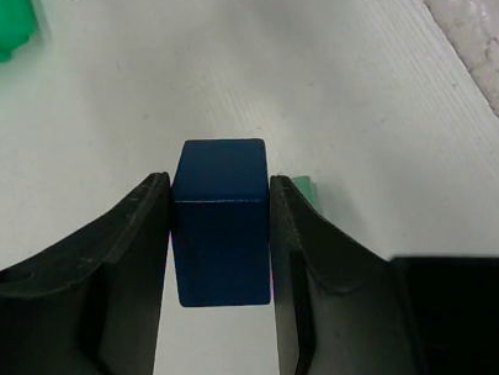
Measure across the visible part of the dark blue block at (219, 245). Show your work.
Actual size ≈ 5.6 cm
Edge pixels: (218, 140), (221, 306)
Size in pixels = sqrt((221 - 218)^2 + (306 - 140)^2) = 166 px
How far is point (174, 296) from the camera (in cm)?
43.1
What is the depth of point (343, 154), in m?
0.402
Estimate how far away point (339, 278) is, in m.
0.073
